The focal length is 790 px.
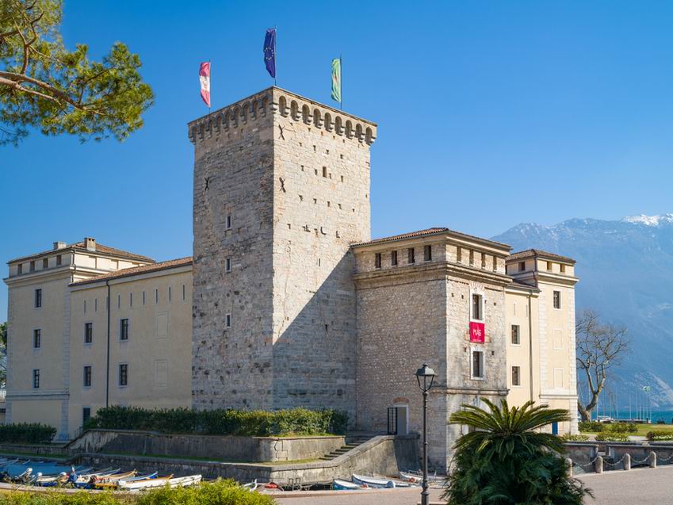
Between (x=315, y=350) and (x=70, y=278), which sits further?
(x=70, y=278)

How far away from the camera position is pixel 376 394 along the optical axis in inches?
1396

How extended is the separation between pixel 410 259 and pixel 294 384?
292 inches

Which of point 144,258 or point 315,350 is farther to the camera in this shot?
point 144,258

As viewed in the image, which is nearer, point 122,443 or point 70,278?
point 122,443

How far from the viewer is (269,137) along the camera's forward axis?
3531cm

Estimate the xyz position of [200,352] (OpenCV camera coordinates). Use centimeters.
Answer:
(-641, 473, 3749)

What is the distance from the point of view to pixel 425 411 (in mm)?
21164

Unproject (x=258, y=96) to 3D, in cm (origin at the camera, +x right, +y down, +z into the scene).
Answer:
(-356, -709, 3592)

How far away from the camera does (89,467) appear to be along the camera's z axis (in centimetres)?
3637

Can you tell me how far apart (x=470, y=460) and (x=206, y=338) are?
23697 millimetres

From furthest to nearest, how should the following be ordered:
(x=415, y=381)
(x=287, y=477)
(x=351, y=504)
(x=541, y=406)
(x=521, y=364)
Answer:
(x=521, y=364), (x=415, y=381), (x=287, y=477), (x=351, y=504), (x=541, y=406)

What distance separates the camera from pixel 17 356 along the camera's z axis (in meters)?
51.6

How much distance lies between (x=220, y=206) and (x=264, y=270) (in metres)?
4.74

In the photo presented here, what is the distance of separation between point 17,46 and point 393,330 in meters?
20.1

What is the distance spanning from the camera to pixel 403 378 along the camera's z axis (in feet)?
113

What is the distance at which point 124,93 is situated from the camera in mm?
21152

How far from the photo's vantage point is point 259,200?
116 feet

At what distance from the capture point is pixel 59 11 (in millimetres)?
20297

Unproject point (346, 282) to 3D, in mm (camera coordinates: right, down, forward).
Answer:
(487, 1413, 37000)

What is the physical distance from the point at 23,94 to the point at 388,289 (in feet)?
61.5

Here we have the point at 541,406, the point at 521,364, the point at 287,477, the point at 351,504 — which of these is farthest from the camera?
the point at 521,364

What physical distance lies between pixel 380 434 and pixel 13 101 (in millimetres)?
20559
